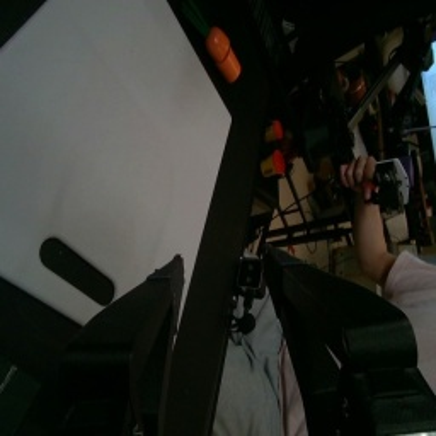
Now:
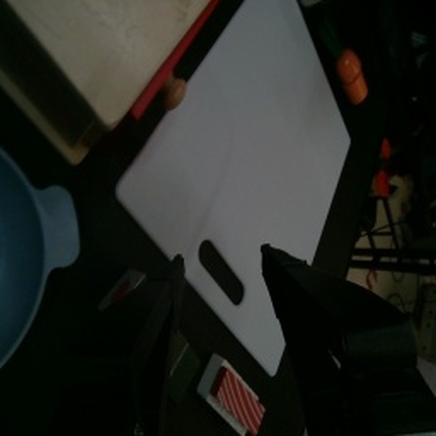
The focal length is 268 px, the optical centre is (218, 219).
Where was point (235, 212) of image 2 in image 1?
[92, 201]
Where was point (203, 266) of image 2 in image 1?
[50, 270]
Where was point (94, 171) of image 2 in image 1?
out of view
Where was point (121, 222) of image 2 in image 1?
out of view
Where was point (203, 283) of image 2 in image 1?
[53, 290]
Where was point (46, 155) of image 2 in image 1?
out of view
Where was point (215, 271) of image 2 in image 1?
[70, 273]
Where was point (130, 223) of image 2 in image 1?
out of view
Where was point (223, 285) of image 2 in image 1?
[85, 287]
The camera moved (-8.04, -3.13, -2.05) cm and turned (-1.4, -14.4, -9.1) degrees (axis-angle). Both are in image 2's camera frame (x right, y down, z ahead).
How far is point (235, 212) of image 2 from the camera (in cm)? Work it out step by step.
Match in image 1: (92, 201)
Lens distortion: small
With the camera's turn undone = (92, 201) rotated by (1.4, 14.4, 9.1) degrees = (171, 183)
Disparity in x = 171 − 235 = -64 px
Pixels from centre = 171 − 218 = -47 px
Depth = (focal length × move right − pixels from centre × move ahead) / disparity = (268 × (-8.04) − (-47) × (-2.05)) / (-64) = (-2154.72 − 96.35) / (-64) = -2251.07 / (-64) = 35.2 cm
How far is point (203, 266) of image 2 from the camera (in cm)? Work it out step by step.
Match in image 1: (50, 270)
Lens distortion: small, but non-square pixels can throw off triangulation
Depth ≈ 31.4 cm
